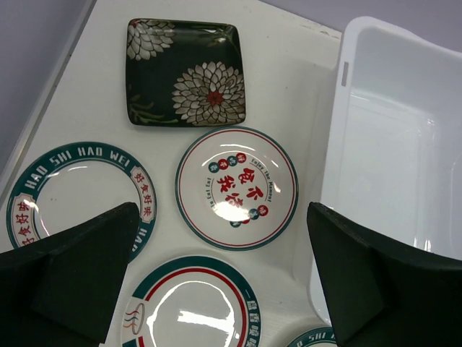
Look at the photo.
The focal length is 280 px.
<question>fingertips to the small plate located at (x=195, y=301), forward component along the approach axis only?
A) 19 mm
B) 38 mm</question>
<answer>B)</answer>
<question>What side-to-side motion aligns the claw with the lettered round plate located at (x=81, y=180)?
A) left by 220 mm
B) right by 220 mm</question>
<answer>A)</answer>
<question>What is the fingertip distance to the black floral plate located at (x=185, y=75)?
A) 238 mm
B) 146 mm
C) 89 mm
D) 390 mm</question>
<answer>D)</answer>
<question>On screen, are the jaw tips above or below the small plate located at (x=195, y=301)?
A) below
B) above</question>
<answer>B)</answer>
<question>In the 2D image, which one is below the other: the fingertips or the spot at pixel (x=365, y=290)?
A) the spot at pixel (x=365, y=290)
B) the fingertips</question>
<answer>A)</answer>
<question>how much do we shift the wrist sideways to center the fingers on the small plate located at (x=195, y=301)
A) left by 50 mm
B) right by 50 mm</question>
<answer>A)</answer>
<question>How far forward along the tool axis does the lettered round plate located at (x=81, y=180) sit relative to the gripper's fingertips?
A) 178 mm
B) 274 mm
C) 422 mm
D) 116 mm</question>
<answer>A)</answer>
